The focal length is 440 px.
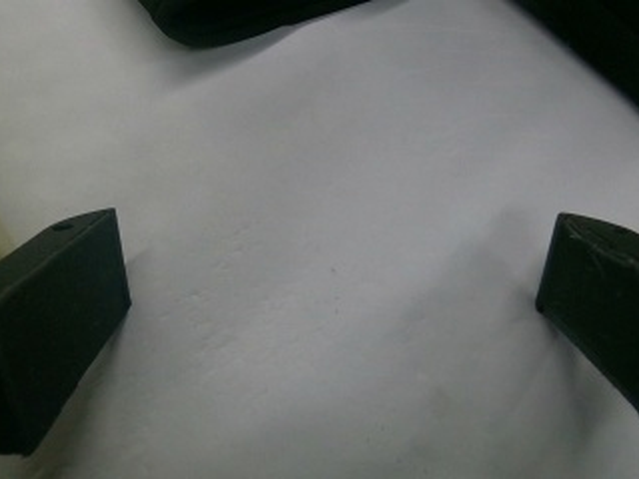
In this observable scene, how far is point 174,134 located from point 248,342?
59mm

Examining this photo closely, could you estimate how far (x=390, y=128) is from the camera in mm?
119

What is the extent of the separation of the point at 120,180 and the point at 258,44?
58mm

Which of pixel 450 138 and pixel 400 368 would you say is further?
pixel 450 138

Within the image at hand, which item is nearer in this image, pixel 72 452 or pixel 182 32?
pixel 72 452

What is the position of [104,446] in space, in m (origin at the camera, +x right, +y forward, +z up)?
(-0.042, 0.083, -0.041)

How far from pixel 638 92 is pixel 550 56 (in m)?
0.03

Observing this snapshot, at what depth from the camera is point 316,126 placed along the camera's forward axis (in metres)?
0.12

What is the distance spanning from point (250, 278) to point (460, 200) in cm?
5.6

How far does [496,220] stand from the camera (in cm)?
10.9

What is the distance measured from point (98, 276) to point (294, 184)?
0.05 meters

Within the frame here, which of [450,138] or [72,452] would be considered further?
[450,138]

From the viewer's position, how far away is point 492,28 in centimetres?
13.8

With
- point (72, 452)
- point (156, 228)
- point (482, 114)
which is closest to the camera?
point (72, 452)

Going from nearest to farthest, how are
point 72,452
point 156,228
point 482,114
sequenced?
point 72,452, point 156,228, point 482,114

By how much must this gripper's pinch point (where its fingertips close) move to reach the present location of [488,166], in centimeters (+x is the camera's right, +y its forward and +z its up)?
(3.8, 0.4, 2.1)

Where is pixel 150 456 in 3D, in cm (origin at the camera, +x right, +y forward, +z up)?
(-3.3, 8.3, -4.2)

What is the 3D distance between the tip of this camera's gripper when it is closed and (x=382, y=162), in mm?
24

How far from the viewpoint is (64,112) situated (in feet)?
0.38

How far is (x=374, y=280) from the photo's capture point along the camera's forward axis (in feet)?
0.33

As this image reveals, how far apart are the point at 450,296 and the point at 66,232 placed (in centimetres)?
8.0

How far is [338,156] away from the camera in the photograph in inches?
4.50

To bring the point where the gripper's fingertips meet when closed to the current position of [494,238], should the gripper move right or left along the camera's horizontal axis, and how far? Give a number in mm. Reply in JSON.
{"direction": "right", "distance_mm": 36}

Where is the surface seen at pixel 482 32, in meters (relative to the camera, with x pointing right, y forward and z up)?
(0.051, 0.137, 0.065)

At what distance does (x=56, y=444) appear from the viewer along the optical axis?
83mm

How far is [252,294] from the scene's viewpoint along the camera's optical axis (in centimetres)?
9.8

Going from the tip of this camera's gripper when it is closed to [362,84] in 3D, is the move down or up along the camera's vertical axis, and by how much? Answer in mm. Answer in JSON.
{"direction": "up", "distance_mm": 47}
